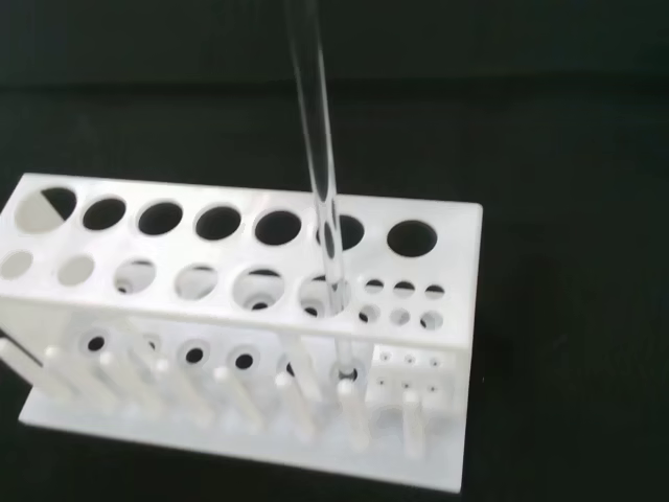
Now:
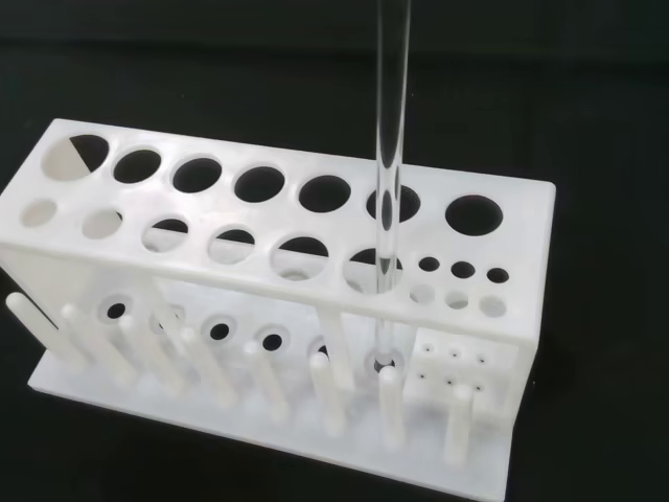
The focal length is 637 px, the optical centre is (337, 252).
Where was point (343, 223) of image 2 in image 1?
[296, 253]
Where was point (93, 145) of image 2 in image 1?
[63, 195]
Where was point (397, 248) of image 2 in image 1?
[344, 273]
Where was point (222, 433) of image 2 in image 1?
[203, 450]
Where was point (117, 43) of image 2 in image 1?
[75, 82]
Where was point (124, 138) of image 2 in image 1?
[90, 188]
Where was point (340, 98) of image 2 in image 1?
[291, 123]
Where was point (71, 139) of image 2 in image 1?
[41, 192]
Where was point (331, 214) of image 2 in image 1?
[285, 246]
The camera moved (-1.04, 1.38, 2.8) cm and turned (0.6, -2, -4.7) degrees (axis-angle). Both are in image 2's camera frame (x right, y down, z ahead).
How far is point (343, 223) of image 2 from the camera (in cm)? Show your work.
In image 1: (296, 253)
Lens distortion: small
Corrected for the turn = (296, 253) rotated by (-0.6, 2, 4.7) degrees = (318, 257)
Shift in y = 257 - 223 = 34 px
Pixels from centre = 257 - 252 = 5 px
Depth = (focal length · move down - pixels from centre · move ahead) / shift = (637 · 1.38 - 5 · 2.8) / 34 = (879.06 - 14) / 34 = 865.06 / 34 = 25.4 cm
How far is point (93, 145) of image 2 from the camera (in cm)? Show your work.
In image 1: (63, 195)
Lens distortion: small
Corrected for the turn = (63, 195) rotated by (-0.6, 2, 4.7) degrees = (94, 181)
Shift in y = 181 - 145 = 36 px
Pixels from centre = 181 - 252 = -71 px
Depth = (focal length · move down - pixels from centre · move ahead) / shift = (637 · 1.38 - (-71) · 2.8) / 36 = (879.06 - (-198.8)) / 36 = 1077.86 / 36 = 29.9 cm
